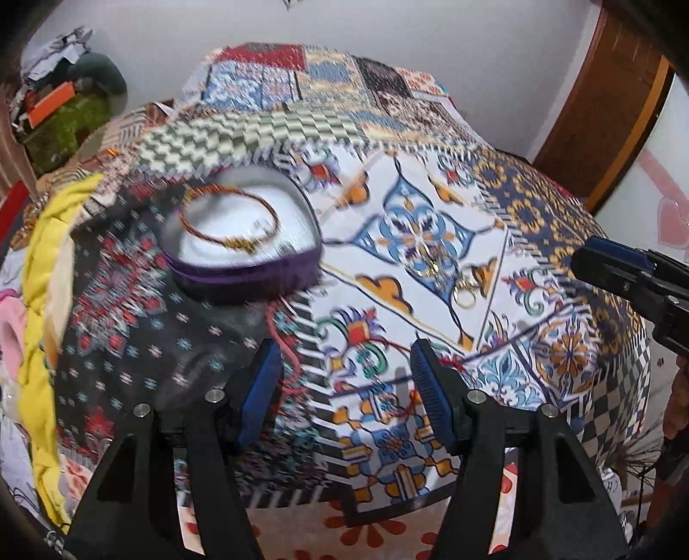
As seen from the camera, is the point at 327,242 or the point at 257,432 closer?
the point at 257,432

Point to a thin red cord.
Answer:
[284,345]

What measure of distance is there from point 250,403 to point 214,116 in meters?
0.314

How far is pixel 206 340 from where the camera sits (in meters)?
0.129

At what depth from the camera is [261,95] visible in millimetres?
446

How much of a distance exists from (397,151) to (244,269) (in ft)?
0.605

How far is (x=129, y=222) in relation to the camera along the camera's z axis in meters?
0.154

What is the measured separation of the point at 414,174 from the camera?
22.5 centimetres

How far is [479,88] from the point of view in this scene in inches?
49.37

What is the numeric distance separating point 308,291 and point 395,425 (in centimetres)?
9.5

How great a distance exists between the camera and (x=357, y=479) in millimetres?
98

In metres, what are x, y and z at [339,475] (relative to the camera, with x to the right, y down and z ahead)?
(-0.003, 0.093, 0.099)

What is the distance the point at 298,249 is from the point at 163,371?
10.4 cm

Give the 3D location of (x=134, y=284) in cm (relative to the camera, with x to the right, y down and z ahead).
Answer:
(-13.9, 0.4, 13.4)

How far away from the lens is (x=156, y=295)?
136 millimetres

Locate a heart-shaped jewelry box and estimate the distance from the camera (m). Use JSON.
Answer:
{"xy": [241, 241], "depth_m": 0.143}

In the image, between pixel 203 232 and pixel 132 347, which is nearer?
pixel 132 347

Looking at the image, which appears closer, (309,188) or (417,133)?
(309,188)

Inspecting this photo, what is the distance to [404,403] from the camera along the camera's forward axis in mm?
129
